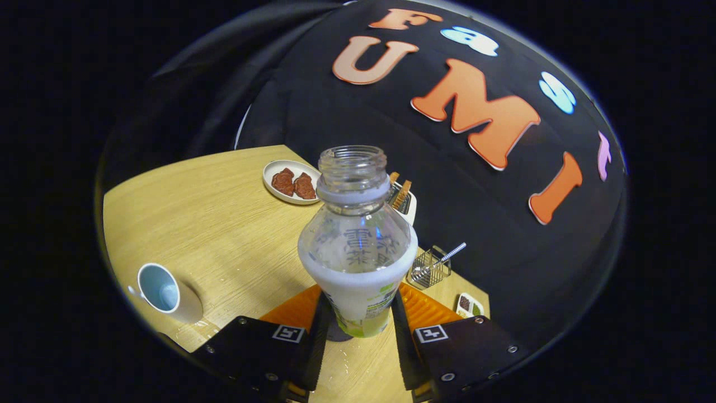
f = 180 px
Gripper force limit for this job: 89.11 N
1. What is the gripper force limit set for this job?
89.11 N
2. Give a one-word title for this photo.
Grasp
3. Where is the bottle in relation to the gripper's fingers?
The bottle is held between the two fingers of the gripper.
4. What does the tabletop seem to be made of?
The tabletop seems to be made of light-coloured wood.
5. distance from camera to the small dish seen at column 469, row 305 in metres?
0.409 meters
